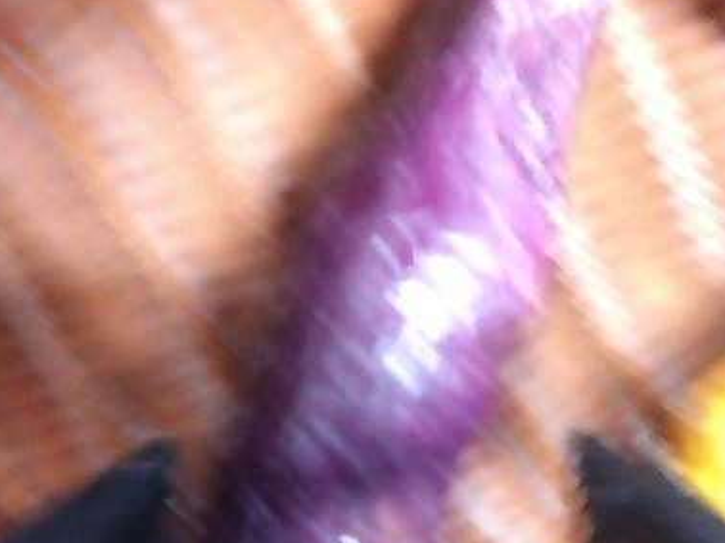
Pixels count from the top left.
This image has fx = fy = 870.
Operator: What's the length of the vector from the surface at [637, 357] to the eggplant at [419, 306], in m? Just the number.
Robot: 0.060
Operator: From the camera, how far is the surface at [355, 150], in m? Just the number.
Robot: 0.173
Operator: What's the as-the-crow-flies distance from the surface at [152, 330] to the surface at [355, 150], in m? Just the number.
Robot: 0.053
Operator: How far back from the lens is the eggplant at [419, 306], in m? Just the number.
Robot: 0.146
